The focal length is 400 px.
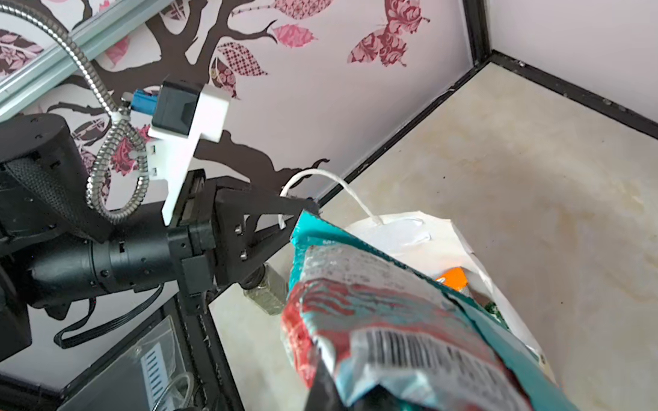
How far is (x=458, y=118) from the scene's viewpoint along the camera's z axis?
750 mm

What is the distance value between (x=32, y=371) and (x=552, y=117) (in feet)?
3.170

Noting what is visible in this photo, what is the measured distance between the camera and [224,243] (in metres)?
0.307

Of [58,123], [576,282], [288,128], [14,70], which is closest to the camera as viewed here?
[58,123]

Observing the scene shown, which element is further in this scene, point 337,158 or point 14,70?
point 337,158

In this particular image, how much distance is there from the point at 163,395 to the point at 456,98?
69.9 centimetres

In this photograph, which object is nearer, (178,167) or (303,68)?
(178,167)

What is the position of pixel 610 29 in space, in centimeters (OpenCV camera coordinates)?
(43.1, -25.2, 56.9)

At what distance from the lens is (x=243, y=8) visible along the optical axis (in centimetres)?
55.7

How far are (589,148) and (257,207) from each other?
1.848 ft

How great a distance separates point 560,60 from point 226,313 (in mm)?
725

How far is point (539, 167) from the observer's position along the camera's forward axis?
2.081ft

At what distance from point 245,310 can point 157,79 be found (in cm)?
38.0

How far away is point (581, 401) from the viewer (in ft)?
1.580

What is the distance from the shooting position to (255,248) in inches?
12.87

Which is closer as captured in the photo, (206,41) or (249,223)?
(249,223)

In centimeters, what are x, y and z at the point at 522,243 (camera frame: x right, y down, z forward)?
(28.0, 4.8, 59.0)

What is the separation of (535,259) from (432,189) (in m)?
0.192

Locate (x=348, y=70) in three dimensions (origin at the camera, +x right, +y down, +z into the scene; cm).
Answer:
(3.6, -23.3, 71.1)

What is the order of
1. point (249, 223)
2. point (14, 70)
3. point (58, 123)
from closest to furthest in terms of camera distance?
point (58, 123) < point (249, 223) < point (14, 70)

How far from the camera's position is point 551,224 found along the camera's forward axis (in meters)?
0.585

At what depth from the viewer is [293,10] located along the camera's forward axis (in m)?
0.594

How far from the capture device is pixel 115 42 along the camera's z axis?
1.670 feet
